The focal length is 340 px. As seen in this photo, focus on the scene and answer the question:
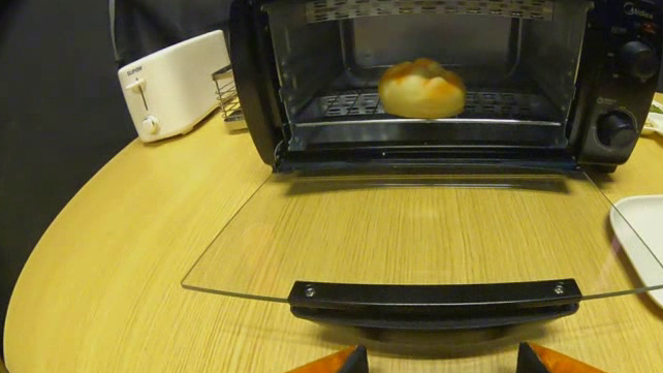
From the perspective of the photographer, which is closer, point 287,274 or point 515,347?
point 515,347

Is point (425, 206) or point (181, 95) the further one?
point (181, 95)

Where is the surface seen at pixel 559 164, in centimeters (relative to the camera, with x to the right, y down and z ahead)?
(17.9, -2.4, 21.7)

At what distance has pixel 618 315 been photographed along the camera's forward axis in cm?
12.3

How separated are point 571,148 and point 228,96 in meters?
0.432

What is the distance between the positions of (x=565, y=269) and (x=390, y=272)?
11.5 cm

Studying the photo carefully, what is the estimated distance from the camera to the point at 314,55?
319mm

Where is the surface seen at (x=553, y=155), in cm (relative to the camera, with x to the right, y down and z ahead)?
(17.6, -3.2, 22.1)

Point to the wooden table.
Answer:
(134, 246)

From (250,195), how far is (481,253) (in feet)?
0.708

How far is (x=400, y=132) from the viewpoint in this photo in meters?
0.267

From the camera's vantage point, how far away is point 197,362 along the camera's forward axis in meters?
0.177

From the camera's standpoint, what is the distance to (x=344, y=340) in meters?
0.171

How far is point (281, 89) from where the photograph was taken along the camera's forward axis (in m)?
0.274

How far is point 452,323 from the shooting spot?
0.131 m

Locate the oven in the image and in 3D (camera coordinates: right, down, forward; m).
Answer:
(616, 81), at (0.193, -0.096, 0.160)

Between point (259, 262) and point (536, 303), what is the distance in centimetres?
18.7

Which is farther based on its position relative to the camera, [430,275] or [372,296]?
[430,275]

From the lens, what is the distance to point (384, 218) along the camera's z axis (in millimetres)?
245
